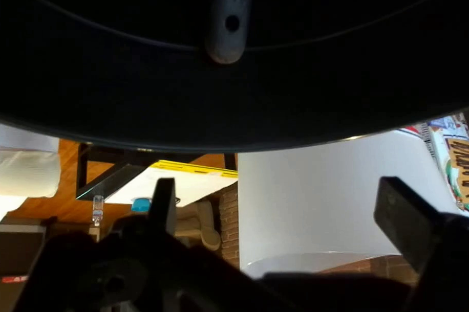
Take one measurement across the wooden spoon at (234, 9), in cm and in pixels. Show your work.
Real size ≈ 2.1 cm
Opposite edges: (211, 7), (249, 11)
Apparent size = √((249 - 211)² + (11 - 7)²) = 38 px
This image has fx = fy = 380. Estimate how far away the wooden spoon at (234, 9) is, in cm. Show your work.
Depth = focal length · real size / apparent size = 380 · 2.1 / 38 = 21.0 cm
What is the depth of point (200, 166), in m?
1.82
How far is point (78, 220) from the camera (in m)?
4.20
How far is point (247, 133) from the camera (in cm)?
20.4
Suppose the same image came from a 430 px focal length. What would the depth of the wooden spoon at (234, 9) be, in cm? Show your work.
Depth = focal length · real size / apparent size = 430 · 2.1 / 38 = 23.8 cm
